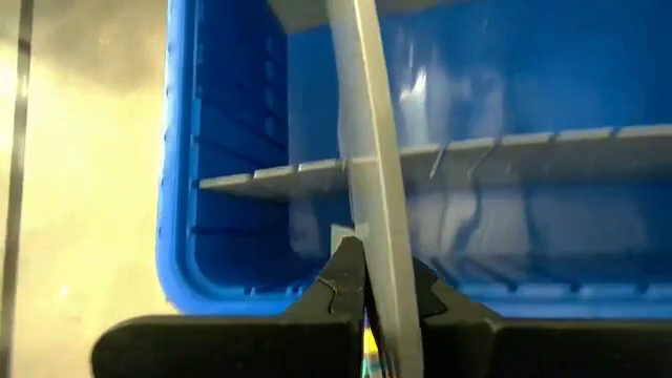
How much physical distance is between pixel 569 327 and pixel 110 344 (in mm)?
47

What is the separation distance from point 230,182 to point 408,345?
0.696 feet

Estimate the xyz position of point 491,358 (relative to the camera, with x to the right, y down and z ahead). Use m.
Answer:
(0.017, 0.019, 0.038)

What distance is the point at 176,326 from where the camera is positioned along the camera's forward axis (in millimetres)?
34

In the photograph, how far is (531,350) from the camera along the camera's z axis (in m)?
0.04

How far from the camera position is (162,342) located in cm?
3.4

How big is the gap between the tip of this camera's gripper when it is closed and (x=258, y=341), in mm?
77

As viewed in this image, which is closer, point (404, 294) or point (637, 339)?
point (637, 339)

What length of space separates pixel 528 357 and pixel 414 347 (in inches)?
0.98

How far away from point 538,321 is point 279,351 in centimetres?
2.7

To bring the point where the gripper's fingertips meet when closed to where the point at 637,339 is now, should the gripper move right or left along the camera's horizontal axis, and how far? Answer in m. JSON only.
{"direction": "right", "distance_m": 0.021}

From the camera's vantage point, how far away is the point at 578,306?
7.08 inches

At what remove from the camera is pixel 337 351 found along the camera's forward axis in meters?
0.04

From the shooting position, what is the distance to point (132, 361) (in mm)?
35

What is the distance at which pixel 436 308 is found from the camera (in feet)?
0.20

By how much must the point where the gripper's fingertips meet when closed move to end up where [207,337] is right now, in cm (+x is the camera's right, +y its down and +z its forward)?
(-2.3, -0.4, -7.5)

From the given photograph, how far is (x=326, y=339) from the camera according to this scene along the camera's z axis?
0.04m

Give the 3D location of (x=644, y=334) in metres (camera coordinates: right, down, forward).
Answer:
(0.032, 0.015, 0.035)

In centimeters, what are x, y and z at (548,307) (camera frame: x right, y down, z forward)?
(11.4, 6.2, 18.2)

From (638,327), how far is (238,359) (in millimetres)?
41

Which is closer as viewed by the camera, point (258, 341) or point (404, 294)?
point (258, 341)

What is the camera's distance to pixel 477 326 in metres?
0.04
